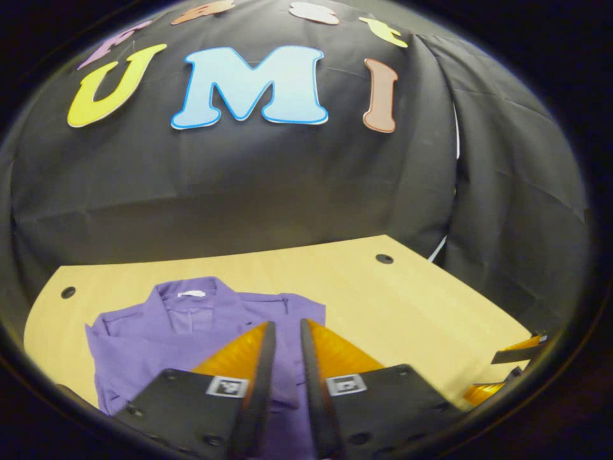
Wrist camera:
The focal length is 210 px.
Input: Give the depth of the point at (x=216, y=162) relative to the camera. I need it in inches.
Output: 16.6 in
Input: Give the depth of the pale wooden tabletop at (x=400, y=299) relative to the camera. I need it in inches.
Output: 14.5 in
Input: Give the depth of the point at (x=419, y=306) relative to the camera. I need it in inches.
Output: 13.7 in
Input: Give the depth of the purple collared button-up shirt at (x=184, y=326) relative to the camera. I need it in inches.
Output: 10.2 in
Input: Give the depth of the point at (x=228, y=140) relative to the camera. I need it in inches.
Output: 16.1 in
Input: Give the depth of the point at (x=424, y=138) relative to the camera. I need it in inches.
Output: 20.6 in
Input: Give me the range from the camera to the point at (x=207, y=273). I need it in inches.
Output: 16.9 in
